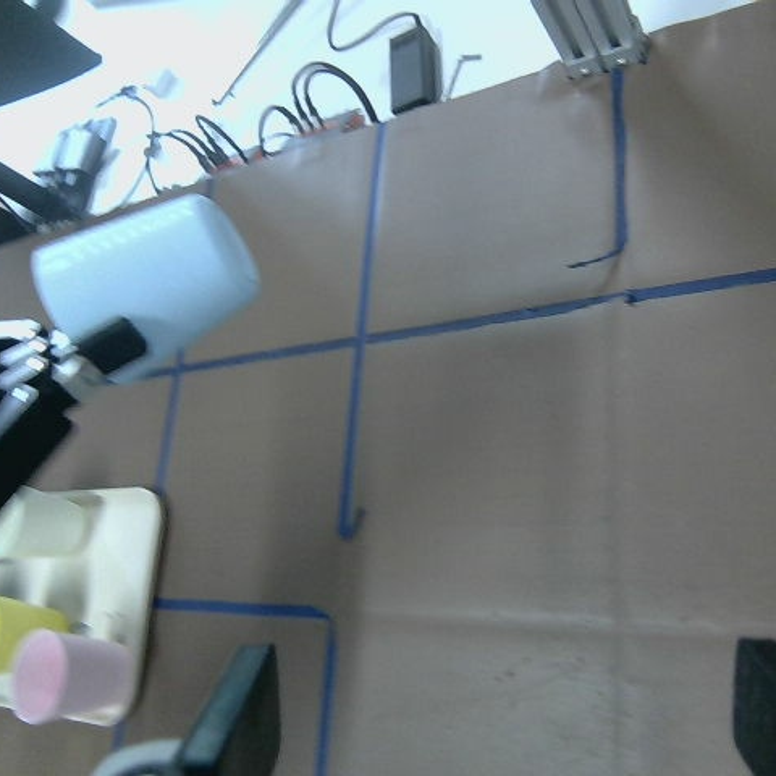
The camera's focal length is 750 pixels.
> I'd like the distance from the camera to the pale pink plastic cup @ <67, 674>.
Depth: 64.4 cm.
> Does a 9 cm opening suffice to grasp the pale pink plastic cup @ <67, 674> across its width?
Yep
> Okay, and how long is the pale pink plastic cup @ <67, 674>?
About 10.2 cm.
